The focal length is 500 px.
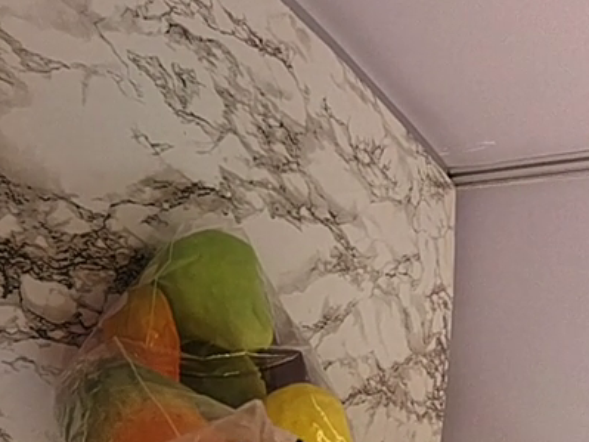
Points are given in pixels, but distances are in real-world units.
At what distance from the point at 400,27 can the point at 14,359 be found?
0.53 metres

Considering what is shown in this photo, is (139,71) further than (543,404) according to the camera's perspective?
No

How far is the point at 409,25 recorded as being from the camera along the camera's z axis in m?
0.55

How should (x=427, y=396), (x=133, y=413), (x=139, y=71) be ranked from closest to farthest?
(x=133, y=413), (x=139, y=71), (x=427, y=396)

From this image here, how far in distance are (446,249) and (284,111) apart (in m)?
0.48

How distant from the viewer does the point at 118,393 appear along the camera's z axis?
0.20 metres

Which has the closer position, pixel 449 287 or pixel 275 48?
pixel 275 48

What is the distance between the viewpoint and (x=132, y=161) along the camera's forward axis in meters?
0.31

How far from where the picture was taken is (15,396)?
23.1cm

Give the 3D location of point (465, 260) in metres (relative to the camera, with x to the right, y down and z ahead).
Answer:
(0.320, 0.075, 0.893)

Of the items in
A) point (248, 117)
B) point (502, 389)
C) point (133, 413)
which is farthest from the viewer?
point (502, 389)

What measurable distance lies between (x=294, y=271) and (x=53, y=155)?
0.25 meters

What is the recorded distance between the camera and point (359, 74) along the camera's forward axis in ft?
2.00

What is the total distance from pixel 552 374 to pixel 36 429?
78.2 cm

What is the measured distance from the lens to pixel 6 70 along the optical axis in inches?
9.46

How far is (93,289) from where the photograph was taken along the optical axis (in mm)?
282

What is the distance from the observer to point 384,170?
0.64 metres

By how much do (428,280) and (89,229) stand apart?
0.58 meters

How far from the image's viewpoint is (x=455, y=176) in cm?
92.7

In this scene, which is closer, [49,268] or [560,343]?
[49,268]

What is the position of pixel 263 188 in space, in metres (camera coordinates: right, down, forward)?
(-0.027, -0.028, 0.427)

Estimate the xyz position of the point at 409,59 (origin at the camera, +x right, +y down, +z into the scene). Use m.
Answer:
(0.152, -0.208, 0.617)

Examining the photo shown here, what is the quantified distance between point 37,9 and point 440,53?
49.2cm
